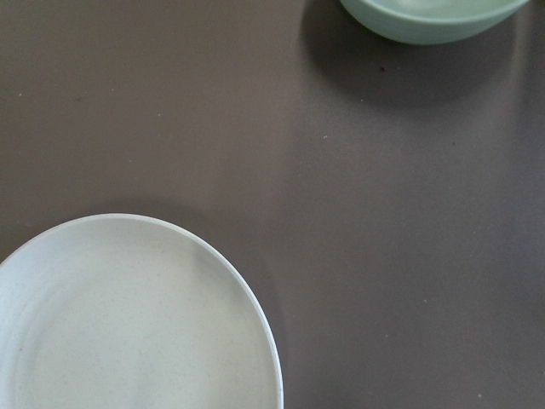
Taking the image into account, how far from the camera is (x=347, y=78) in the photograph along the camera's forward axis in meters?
0.259

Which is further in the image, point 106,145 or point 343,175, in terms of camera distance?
point 106,145

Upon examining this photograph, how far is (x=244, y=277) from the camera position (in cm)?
24.5

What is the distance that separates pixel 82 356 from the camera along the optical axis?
9.58 inches

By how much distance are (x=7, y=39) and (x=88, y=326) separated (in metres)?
0.225

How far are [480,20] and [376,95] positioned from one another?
7.2 cm

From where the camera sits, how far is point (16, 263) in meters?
0.235

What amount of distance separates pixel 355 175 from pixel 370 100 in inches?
2.02

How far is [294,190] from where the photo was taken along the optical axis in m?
0.250

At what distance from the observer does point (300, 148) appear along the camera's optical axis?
254 millimetres

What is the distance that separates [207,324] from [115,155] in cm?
13.0

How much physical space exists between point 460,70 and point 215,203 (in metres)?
0.178

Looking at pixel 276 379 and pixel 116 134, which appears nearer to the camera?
pixel 276 379

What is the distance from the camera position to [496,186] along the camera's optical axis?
0.236 m

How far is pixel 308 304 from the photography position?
238 mm

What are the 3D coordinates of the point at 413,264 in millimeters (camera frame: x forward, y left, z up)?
(234, -83, -37)

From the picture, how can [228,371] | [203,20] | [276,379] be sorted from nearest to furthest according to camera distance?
[276,379] → [228,371] → [203,20]

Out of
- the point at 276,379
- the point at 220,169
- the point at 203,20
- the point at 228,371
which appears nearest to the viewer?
the point at 276,379

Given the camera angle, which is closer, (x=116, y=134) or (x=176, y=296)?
(x=176, y=296)

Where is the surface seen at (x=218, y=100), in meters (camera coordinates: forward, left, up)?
(0.267, 0.037, 0.069)

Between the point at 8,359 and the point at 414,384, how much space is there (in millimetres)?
243

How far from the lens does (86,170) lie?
0.886 feet

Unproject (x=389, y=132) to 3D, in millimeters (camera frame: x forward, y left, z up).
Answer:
(249, -73, 45)
